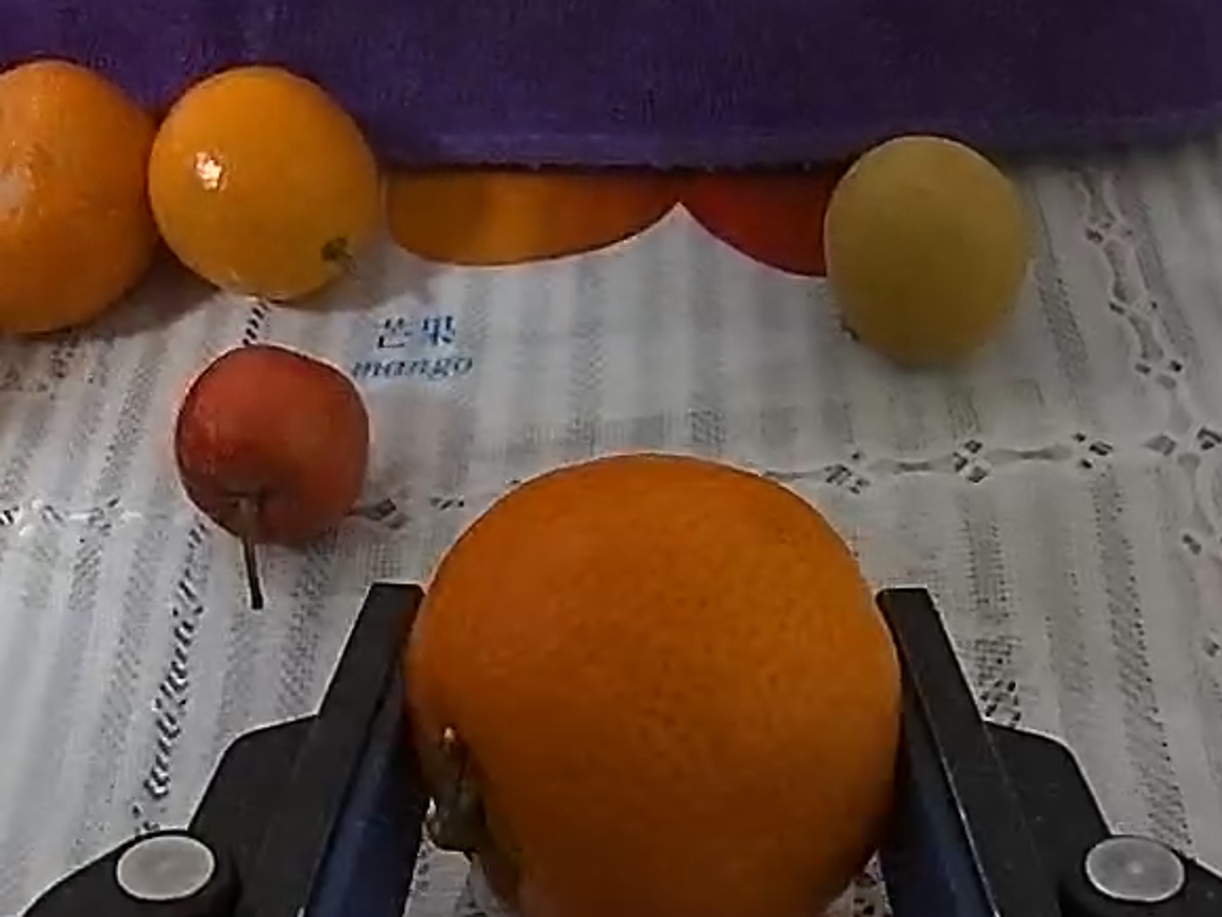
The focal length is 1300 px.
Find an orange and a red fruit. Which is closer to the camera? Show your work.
Orange: at (652, 679), depth ≈ 8.7 cm
Red fruit: at (266, 422), depth ≈ 14.4 cm
Depths: 8.7 < 14.4
Closer to the camera: orange
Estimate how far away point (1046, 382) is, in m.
0.160
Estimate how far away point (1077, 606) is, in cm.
13.8
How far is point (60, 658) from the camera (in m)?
0.145
